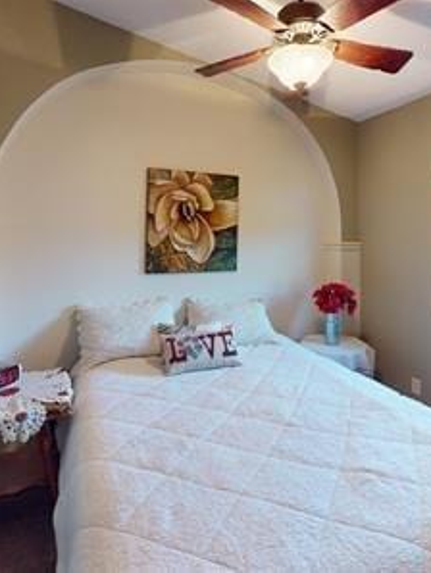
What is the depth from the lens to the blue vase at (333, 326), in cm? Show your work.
Opposite edges: (333, 312), (333, 345)
Physical size parallel to the image plane: about 24.7 cm
Size in pixels = 345 - 312 = 33 px
Focal length: about 460 px
Depth = focal length * physical size / size in pixels = 460 * 24.7 / 33 = 344.3 cm
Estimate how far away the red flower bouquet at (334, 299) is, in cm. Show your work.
Opposite edges: (312, 297), (357, 297)
Physical size parallel to the image plane: about 33.5 cm
Size in pixels = 357 - 312 = 45 px
Depth = focal length * physical size / size in pixels = 460 * 33.5 / 45 = 342.4 cm
